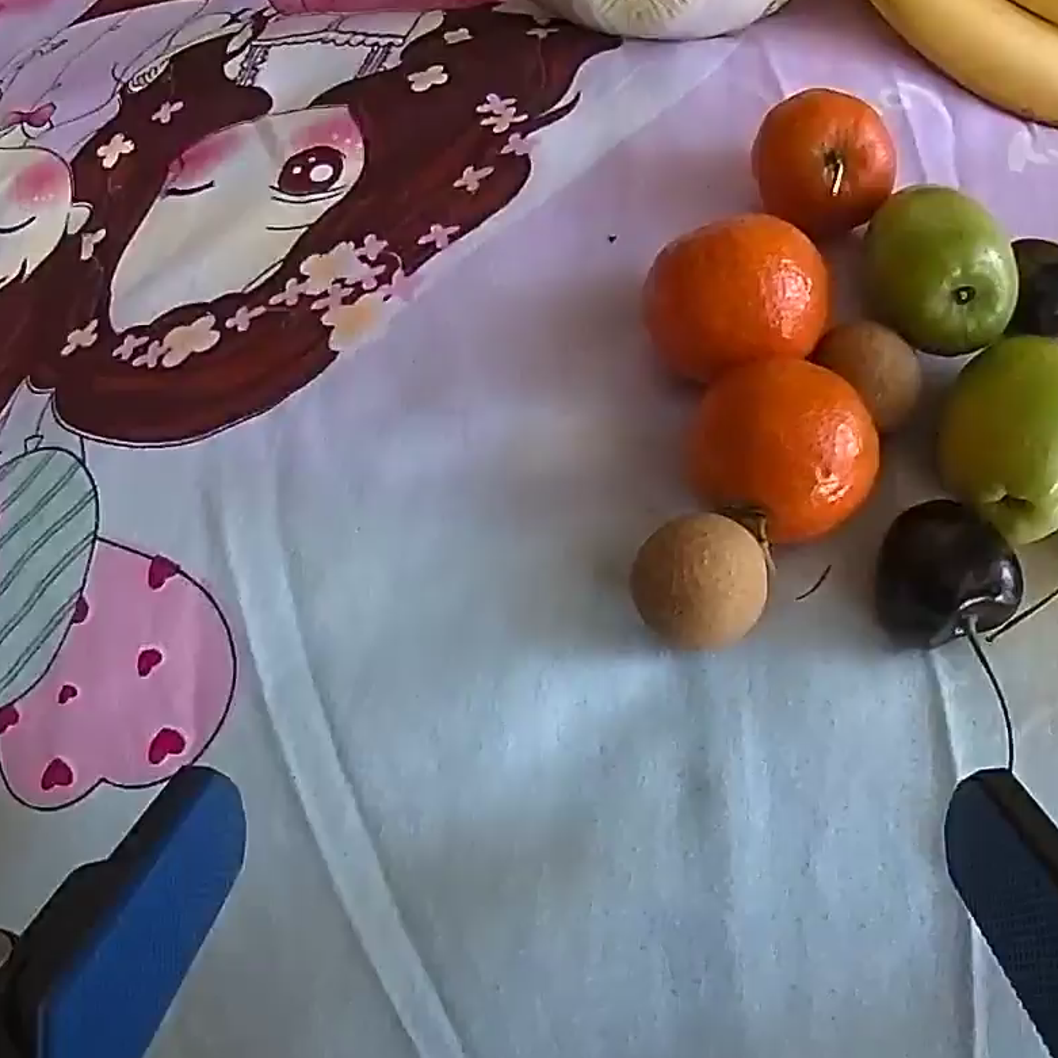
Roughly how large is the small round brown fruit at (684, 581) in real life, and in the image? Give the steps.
True size ~ 2.6 cm
Opposite edges: (630, 581), (770, 581)
Apparent size = 770 - 630 = 140 px
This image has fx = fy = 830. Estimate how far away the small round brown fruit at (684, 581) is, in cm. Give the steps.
Distance from the camera = focal length * true size / apparent size = 830 * 2.6 / 140 = 15.4 cm
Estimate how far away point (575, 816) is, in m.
0.148
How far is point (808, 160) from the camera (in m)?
0.182
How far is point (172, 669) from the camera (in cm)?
16.2
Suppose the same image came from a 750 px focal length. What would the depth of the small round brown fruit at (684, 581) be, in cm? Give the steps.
Distance from the camera = focal length * true size / apparent size = 750 * 2.6 / 140 = 13.9 cm
